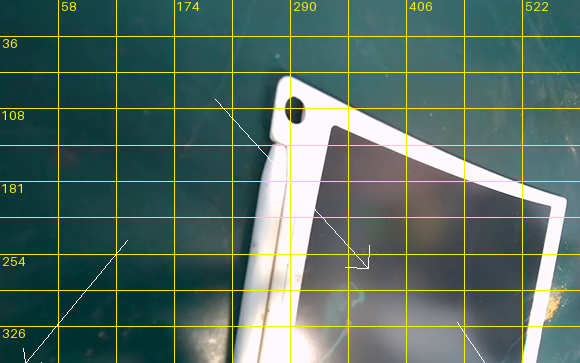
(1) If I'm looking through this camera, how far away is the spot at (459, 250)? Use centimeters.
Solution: 16.6
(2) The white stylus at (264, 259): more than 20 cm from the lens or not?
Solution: No
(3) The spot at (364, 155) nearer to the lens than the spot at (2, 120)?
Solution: No
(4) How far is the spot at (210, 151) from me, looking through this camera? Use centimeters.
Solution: 10.4
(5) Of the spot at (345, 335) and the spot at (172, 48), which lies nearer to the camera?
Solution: spot at (172, 48)
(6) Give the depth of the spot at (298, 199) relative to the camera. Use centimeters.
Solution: 11.7
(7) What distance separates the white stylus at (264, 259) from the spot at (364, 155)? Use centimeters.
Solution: 5.4
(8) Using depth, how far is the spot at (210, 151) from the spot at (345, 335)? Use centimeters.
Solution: 8.7
